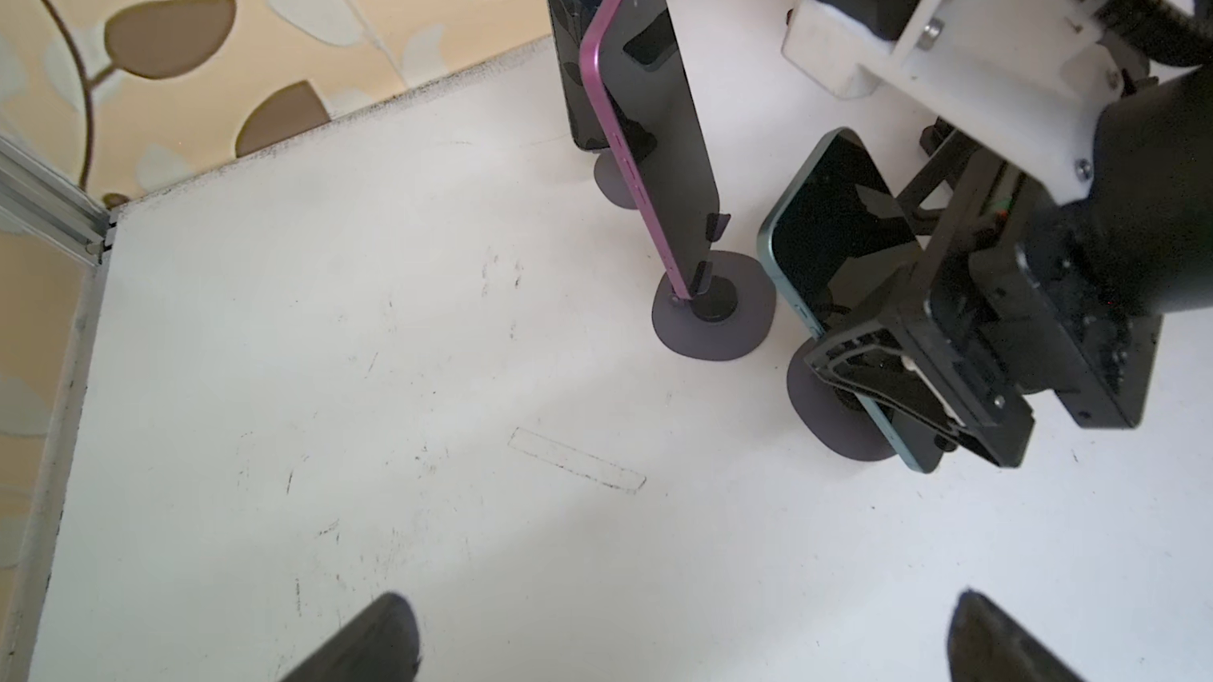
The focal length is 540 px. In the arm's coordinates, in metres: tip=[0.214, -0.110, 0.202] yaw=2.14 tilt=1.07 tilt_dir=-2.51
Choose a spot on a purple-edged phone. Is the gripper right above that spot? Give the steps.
Purple-edged phone: at (630, 51)
Where the gripper would land: (722, 680)
Gap right in the image ≈ -0.020 m
Gap up in the image ≈ 0.189 m
Image right, in the arm's axes = (cos(yaw), sin(yaw)) = (cos(2.14), sin(2.14)) = (-0.539, 0.842)
Image up, in the arm's axes = (-sin(yaw), cos(yaw)) = (-0.842, -0.539)
Move = gap right * image right + gap up * image up = -0.020 * (-0.539, 0.842) + 0.189 * (-0.842, -0.539) = (-0.148, -0.119) m
Target = tip + move = (0.214, -0.110) + (-0.148, -0.119) = (0.066, -0.229) m
Distance to move = sqrt((-0.148)^2 + (-0.119)^2) = 0.190 m
Lined up (within 0.02 m)? 0.190 >= 0.02, so no
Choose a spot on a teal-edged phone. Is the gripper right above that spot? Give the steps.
Teal-edged phone: at (838, 237)
Where the gripper would land: (722, 680)
Gap right in the image ≈ 0.058 m
Gap up in the image ≈ 0.135 m
Image right, in the arm's axes = (cos(yaw), sin(yaw)) = (cos(2.14), sin(2.14)) = (-0.539, 0.842)
Image up, in the arm's axes = (-sin(yaw), cos(yaw)) = (-0.842, -0.539)
Move = gap right * image right + gap up * image up = 0.058 * (-0.539, 0.842) + 0.135 * (-0.842, -0.539) = (-0.145, -0.024) m
Target = tip + move = (0.214, -0.110) + (-0.145, -0.024) = (0.069, -0.134) m
Distance to move = sqrt((-0.145)^2 + (-0.024)^2) = 0.147 m
Lined up (within 0.02 m)? 0.147 >= 0.02, so no
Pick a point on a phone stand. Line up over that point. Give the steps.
Phone stand: at (714, 325)
Where the gripper would land: (722, 680)
Gap right in the image ≈ 0.003 m
Gap up in the image ≈ 0.185 m
Image right, in the arm's axes = (cos(yaw), sin(yaw)) = (cos(2.14), sin(2.14)) = (-0.539, 0.842)
Image up, in the arm's axes = (-sin(yaw), cos(yaw)) = (-0.842, -0.539)
Move = gap right * image right + gap up * image up = 0.003 * (-0.539, 0.842) + 0.185 * (-0.842, -0.539) = (-0.157, -0.097) m
Target = tip + move = (0.214, -0.110) + (-0.157, -0.097) = (0.057, -0.207) m
Distance to move = sqrt((-0.157)^2 + (-0.097)^2) = 0.185 m
Lined up to begin with (within 0.02 m)? 0.185 >= 0.02, so no
